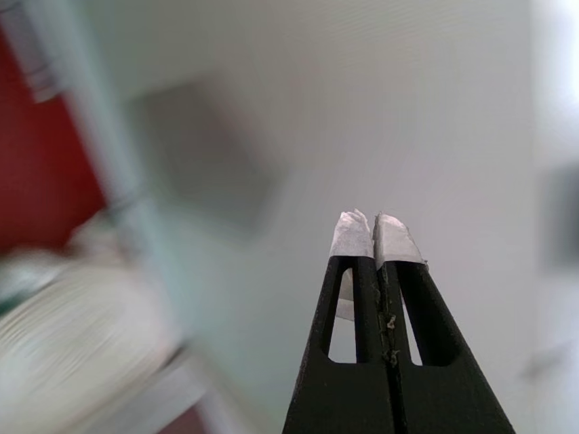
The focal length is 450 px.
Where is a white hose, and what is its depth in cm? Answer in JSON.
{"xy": [54, 352], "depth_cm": 57.8}
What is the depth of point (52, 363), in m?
0.58
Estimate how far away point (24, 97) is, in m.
0.60
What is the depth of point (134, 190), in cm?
55.8
